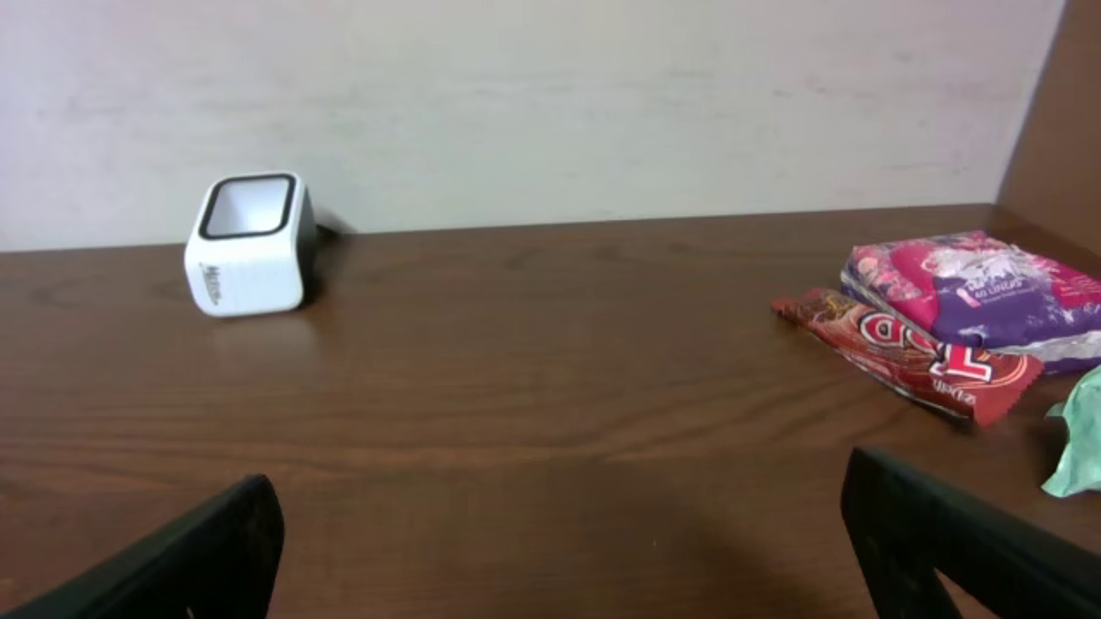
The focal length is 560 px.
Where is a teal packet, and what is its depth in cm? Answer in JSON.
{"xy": [1076, 413], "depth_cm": 28.7}
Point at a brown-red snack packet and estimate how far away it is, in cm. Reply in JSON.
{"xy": [960, 379], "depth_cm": 31.3}
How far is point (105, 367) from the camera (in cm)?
41.6
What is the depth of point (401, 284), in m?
0.51
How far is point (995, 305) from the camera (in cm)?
34.7
